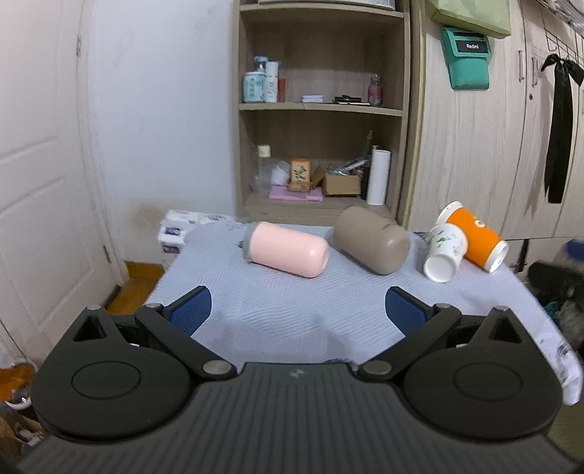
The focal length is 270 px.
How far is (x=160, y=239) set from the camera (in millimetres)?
928

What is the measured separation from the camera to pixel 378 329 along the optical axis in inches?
11.47

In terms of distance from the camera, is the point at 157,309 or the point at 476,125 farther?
the point at 476,125

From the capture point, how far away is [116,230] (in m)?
1.295

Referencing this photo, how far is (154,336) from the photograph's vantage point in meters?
0.072

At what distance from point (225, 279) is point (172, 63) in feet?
3.463

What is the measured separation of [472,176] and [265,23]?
0.814m

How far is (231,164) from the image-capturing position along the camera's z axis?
3.714ft

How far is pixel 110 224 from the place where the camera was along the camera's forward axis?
1.244m

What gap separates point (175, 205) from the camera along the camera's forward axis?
123.1 cm

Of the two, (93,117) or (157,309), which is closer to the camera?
(157,309)

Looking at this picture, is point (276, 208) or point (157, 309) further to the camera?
point (276, 208)

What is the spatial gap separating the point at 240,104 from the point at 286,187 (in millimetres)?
338

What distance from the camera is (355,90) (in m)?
0.905

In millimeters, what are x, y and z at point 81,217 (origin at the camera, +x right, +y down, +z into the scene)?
(-1041, -38, 1017)

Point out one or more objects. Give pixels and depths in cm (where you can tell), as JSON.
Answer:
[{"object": "taupe cup", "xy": [370, 240], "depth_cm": 37.7}, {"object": "white door", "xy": [39, 182]}, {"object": "orange paper cup", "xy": [474, 236], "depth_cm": 39.7}, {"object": "pink cup", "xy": [288, 249], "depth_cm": 37.0}, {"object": "pale blue cloth", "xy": [277, 303], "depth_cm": 33.5}, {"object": "white paper cup", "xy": [444, 252], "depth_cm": 35.4}]

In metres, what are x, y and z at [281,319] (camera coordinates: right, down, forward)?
(-0.016, 0.110, 0.308)

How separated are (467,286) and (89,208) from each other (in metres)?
1.499
